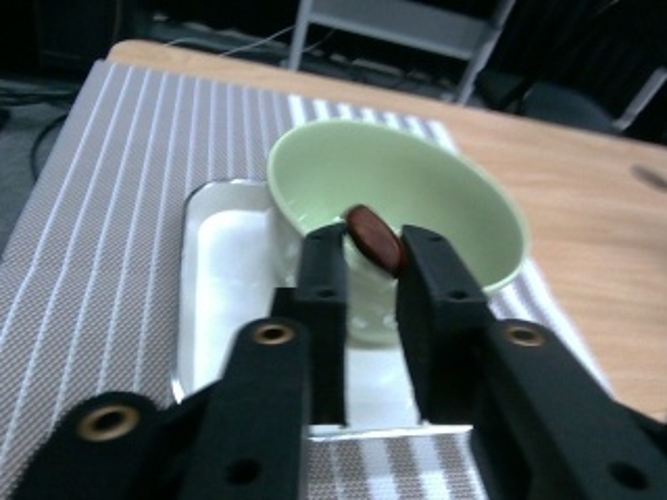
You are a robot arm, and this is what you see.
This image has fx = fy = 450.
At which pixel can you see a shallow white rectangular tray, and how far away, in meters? <221, 282>, 0.224 metres
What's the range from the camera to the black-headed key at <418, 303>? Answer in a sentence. There isn't a black-headed key in this view.
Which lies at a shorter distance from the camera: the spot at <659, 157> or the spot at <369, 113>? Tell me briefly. The spot at <369, 113>.
